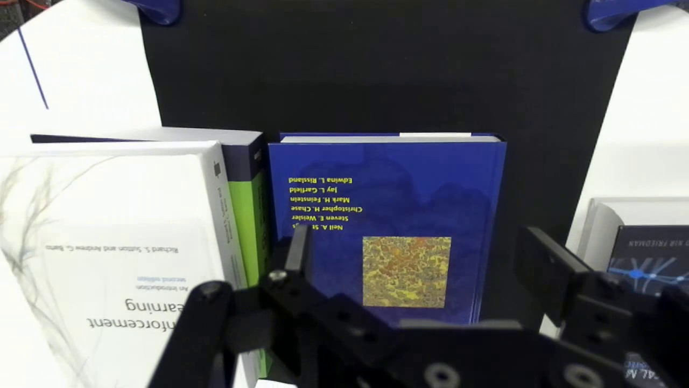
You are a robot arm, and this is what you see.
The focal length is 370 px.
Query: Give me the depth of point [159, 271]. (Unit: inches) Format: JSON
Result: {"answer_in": 11.4}
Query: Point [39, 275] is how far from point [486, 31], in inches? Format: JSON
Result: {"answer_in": 15.9}
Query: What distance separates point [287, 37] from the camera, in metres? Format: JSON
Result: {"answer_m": 0.288}
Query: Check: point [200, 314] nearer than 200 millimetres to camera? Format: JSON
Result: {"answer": true}
